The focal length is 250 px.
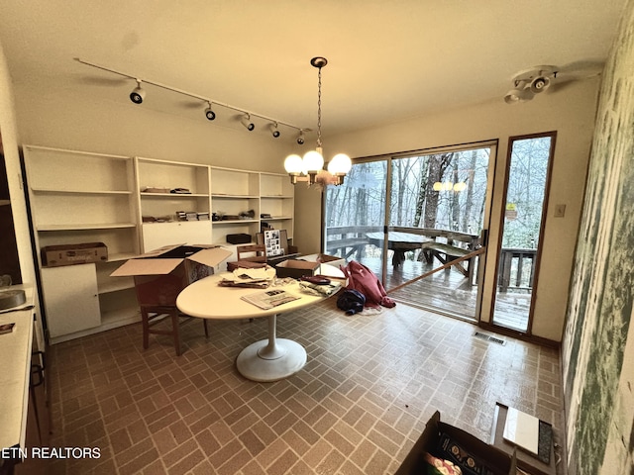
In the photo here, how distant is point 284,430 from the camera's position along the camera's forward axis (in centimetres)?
165

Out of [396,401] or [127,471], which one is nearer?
[127,471]

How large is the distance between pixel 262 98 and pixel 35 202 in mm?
2544

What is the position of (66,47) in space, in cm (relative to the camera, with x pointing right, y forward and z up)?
(-189, 191, 144)

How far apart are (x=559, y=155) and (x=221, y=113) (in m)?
3.82

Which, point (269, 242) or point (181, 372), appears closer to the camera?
point (181, 372)

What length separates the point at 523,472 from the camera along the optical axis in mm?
1446

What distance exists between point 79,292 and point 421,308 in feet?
13.4

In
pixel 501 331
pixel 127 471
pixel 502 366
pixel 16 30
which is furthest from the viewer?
pixel 501 331

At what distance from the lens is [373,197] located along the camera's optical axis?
4.12 metres

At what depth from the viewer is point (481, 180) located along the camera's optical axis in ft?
10.1

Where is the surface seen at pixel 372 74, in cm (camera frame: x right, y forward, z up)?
(51, 228, 147)

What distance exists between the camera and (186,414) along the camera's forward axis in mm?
1764

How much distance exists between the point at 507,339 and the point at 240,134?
4580 millimetres

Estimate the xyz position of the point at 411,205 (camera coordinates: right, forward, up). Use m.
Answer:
(1.40, 3.74, 0.48)

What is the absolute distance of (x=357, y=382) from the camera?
2.10 meters

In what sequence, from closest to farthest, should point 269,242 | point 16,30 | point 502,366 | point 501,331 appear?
point 16,30
point 502,366
point 501,331
point 269,242

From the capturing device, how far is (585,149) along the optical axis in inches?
92.9

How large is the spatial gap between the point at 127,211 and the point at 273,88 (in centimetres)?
233

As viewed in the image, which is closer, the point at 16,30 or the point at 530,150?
the point at 16,30

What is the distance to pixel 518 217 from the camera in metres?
2.80

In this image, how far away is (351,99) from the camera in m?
2.84

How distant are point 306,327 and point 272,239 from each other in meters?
1.67
